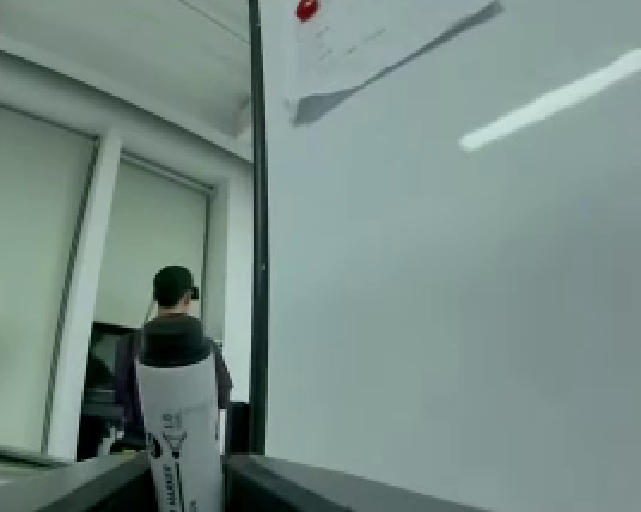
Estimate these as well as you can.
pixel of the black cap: (175, 343)
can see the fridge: No.
